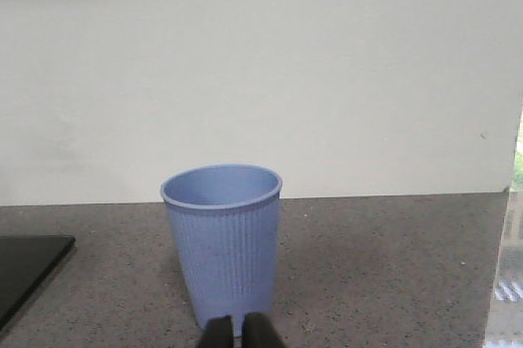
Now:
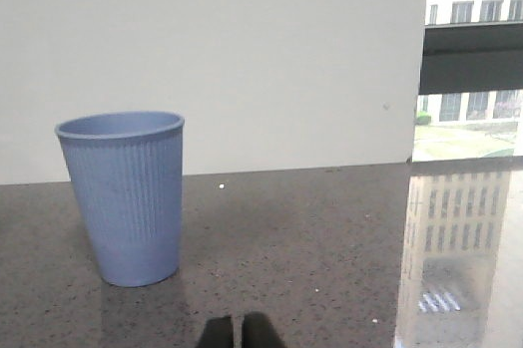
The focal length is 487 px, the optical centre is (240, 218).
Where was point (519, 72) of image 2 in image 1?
out of view
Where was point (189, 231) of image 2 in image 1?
[276, 271]
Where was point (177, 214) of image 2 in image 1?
[271, 271]
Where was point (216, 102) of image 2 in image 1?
[303, 129]
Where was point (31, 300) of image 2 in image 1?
[134, 346]
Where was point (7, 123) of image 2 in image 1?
[103, 147]
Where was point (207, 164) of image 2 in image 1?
[291, 188]
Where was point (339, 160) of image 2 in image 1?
[430, 188]
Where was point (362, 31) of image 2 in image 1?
[464, 57]
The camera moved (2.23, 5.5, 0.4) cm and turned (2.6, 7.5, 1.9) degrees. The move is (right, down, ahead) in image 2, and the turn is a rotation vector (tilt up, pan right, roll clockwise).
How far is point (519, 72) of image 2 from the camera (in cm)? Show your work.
Same point in image 1: out of view, so can't triangulate
Depth ≈ 84.3 cm
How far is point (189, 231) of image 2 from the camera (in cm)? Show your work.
Same point in image 1: (276, 271)
Lens distortion: small
Corrected for the turn = (276, 271) rotated by (-2.6, -7.5, -1.9) degrees = (214, 293)
Parallax in y = 293 - 231 = 62 px
Pixels from centre = 293 - 218 = 75 px
Depth = (focal length · move down - pixels from centre · move ahead) / parallax = (487 · 5.5 - 75 · 0.4) / 62 = (2678.5 - 30) / 62 = 2648.5 / 62 = 42.7 cm
